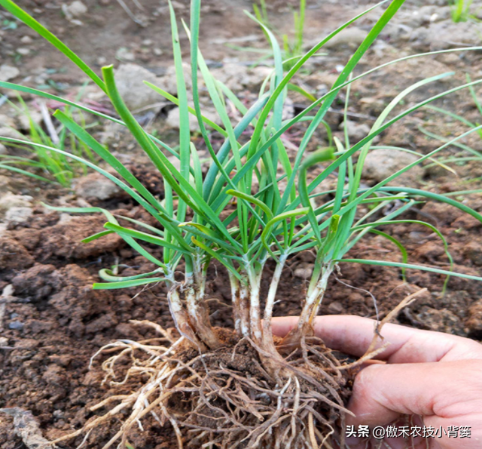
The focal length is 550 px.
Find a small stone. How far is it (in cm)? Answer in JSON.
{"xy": [392, 165], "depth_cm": 68.7}
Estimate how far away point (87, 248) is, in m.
0.586
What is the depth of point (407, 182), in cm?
68.3
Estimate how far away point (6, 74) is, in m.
0.844
